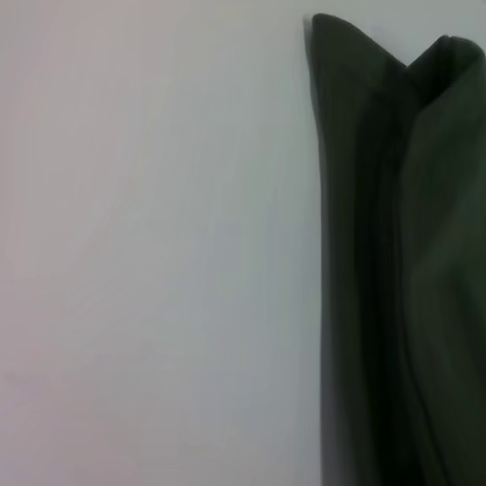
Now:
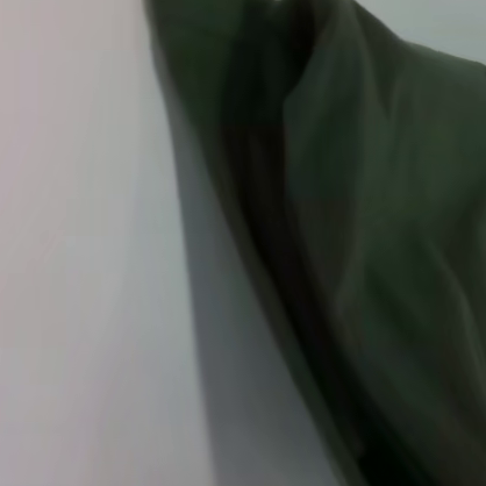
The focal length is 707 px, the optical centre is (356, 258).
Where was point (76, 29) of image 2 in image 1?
[202, 317]
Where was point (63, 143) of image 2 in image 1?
[165, 448]
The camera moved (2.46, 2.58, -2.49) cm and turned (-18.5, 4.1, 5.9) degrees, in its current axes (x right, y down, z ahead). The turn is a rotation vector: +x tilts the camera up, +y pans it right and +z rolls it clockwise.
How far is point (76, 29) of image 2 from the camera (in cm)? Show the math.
Same point in image 1: (202, 317)
Lens distortion: small
With the camera's turn undone = (202, 317) rotated by (18.5, -4.1, -5.9) degrees = (139, 104)
Disparity in y = 104 − 29 = 75 px
Pixels from centre = 104 − 258 = -154 px
Depth = (focal length × move down − pixels from centre × move ahead) ÷ disparity = (707 × 2.58 − (-154) × (-2.49)) ÷ 75 = (1824.06 − 383.46) ÷ 75 = 1440.6 ÷ 75 = 19.2 cm
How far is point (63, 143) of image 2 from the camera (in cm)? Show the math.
Same point in image 1: (165, 448)
Lens distortion: small
With the camera's turn undone = (165, 448) rotated by (18.5, -4.1, -5.9) degrees = (126, 238)
Disparity in y = 238 − 143 = 95 px
Pixels from centre = 238 − 258 = -20 px
Depth = (focal length × move down − pixels from centre × move ahead) ÷ disparity = (707 × 2.58 − (-20) × (-2.49)) ÷ 95 = (1824.06 − 49.8) ÷ 95 = 1774.26 ÷ 95 = 18.7 cm
